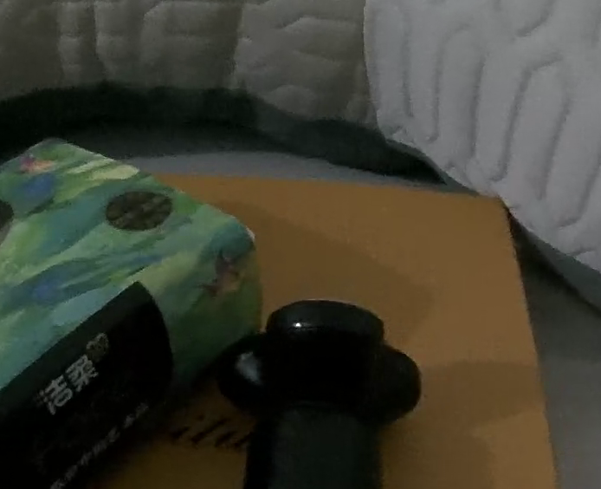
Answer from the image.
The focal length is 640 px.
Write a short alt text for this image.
Dim close-up of a colourful tissue pack and a shiny black object by an orange-brown box-like item and quilted fabric.
Report the depth value at the spot at x=294, y=229. I need it in millimeters. Format: JSON
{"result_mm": 235}
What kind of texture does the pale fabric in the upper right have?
Quilted, with raised curving shapes
how much farther is the orange box seen at x=488, y=322 compared to the spot at x=89, y=280
I need it in millimeters. Format: JSON
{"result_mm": 58}
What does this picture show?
A green patterned tissue pack with Chinese lettering and a glossy black object with rounded side lobes are on or in front of a flat orange-brown surface, with pale quilted fabric behind.
